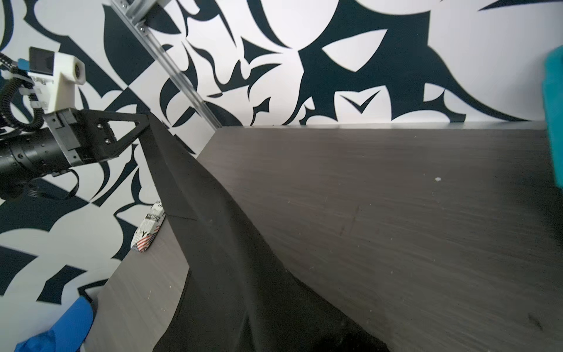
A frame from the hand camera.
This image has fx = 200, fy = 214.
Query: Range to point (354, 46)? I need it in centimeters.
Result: 37.4 cm.
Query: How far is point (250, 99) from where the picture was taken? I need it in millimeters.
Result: 638 mm.
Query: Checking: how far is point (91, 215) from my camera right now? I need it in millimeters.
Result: 605 mm.
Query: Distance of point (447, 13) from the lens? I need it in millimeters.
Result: 284 mm.
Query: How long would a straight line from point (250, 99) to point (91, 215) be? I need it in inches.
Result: 23.5 in.
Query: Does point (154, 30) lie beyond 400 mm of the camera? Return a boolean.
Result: True
